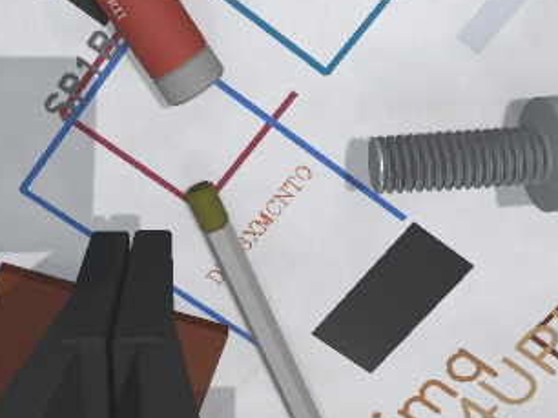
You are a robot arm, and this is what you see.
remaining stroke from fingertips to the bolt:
2.3 cm
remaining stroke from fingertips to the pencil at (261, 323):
3.6 cm
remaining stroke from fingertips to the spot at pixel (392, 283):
4.4 cm
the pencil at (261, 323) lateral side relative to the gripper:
right
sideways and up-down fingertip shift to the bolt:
10.3 cm to the right, 2.0 cm up
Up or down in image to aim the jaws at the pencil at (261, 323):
down
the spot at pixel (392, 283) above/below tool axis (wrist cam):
3.0 cm down
